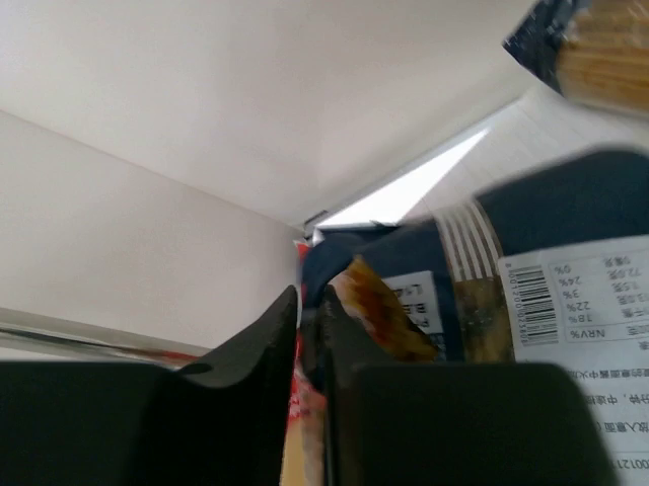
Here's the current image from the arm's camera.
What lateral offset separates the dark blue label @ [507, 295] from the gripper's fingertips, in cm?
Something like 6.3 cm to the right.
